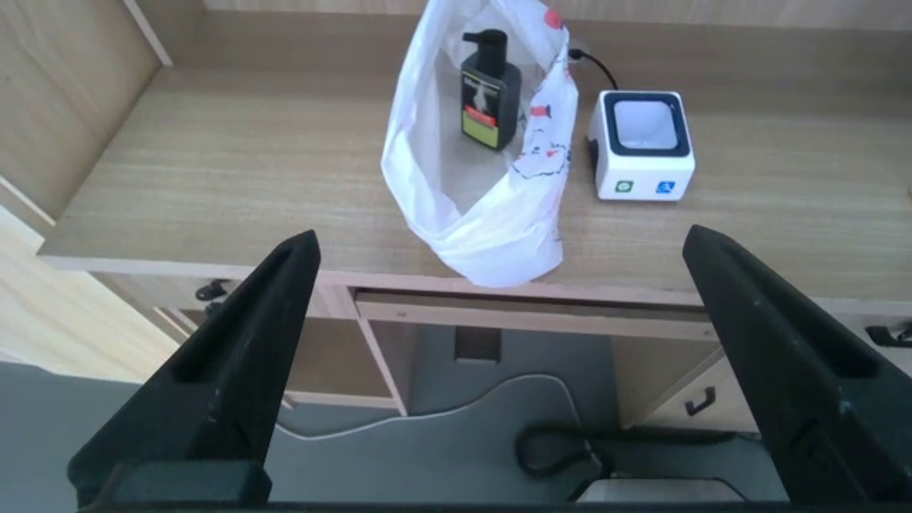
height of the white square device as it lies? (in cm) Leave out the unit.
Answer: 6.6
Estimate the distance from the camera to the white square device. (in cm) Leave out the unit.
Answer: 49.7
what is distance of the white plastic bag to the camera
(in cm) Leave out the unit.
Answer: 39.6
